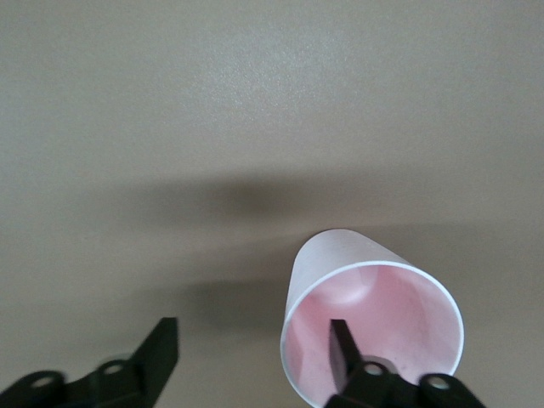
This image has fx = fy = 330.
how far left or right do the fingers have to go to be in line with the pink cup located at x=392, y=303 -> right 78 mm
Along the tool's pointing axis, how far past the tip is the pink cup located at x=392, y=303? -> 27 mm
